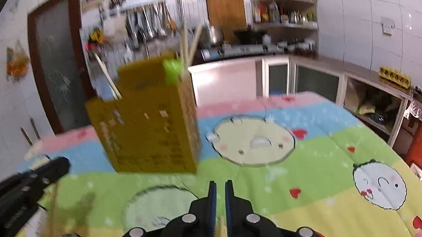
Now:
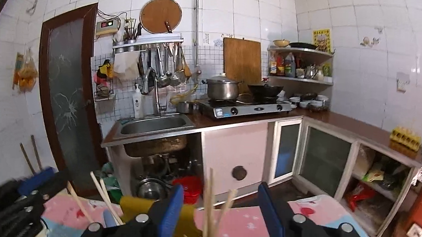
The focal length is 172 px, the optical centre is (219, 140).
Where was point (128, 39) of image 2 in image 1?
[114, 6]
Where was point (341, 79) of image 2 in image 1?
[326, 24]
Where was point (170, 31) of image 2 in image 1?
out of view
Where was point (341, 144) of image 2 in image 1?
[329, 80]
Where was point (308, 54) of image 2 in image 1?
[291, 2]
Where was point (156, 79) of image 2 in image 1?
[145, 36]
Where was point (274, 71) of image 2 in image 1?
[259, 19]
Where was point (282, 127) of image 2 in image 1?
[269, 66]
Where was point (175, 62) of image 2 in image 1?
[161, 19]
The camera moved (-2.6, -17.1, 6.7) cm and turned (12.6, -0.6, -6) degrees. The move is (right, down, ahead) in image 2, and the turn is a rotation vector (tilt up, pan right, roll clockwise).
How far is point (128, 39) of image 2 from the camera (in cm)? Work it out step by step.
Match in image 1: (114, 6)
Lens distortion: too large to triangulate
Estimated depth ≈ 105.5 cm
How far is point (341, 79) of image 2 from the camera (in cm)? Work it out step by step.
Match in image 1: (326, 24)
Lens distortion: too large to triangulate
Estimated depth ≈ 138.7 cm
